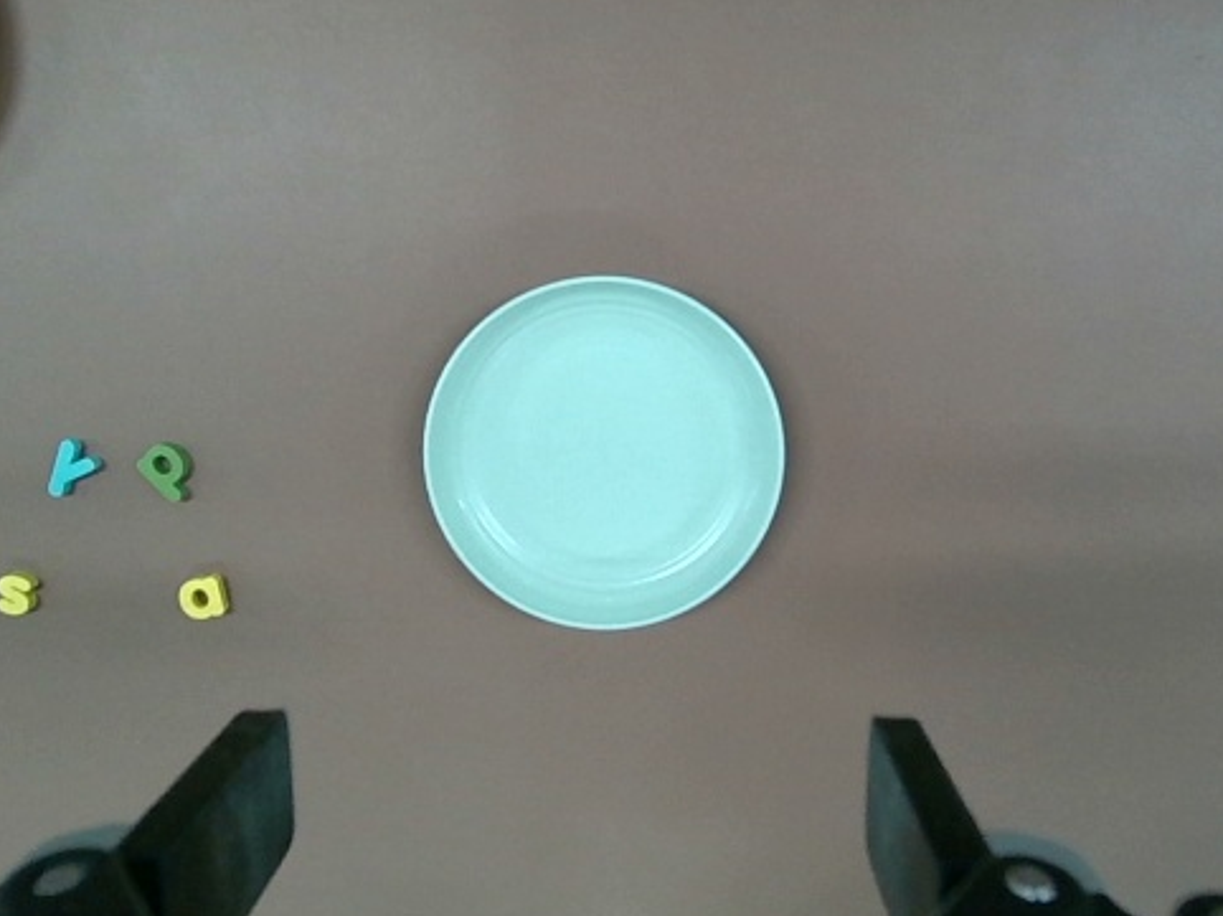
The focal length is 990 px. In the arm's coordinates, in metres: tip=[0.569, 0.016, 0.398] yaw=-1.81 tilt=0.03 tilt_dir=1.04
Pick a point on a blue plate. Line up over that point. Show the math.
Blue plate: pixel (605, 422)
Spot straight below the gripper: (646, 412)
Gap right in the picture ~ -0.023 m
Gap up in the picture ~ -0.006 m
Picture right, in the arm's axes = (cos(yaw), sin(yaw)) = (cos(-1.81), sin(-1.81)) = (-0.237, -0.972)
Picture up, in the arm's axes = (-sin(yaw), cos(yaw)) = (0.972, -0.237)
Move = gap right * picture right + gap up * picture up = -0.023 * (-0.237, -0.972) + (-0.006) * (0.972, -0.237) = (0.000, 0.024) m
Target = tip + move = (0.569, 0.016) + (0.000, 0.024) = (0.569, 0.040) m
Distance to move = sqrt(0.000**2 + 0.024**2) = 0.024 m
Lined up before the move (within 0.02 m)? 0.024 >= 0.02, so no
